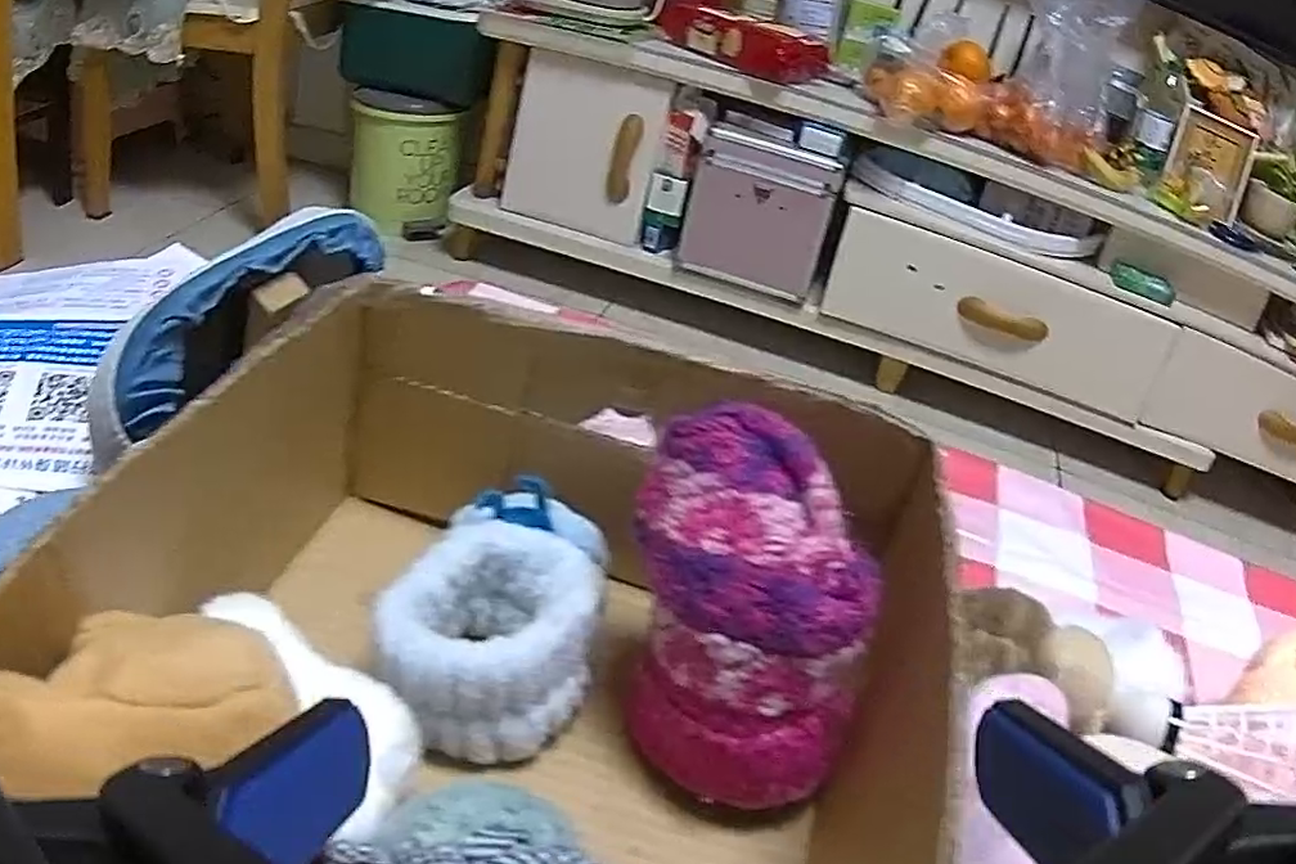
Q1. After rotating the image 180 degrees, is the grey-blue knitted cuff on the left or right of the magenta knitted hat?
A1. right

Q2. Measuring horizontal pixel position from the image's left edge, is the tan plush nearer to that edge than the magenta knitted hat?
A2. yes

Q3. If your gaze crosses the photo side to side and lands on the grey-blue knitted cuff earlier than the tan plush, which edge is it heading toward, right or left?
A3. left

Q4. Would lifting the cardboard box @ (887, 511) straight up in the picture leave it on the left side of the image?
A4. no

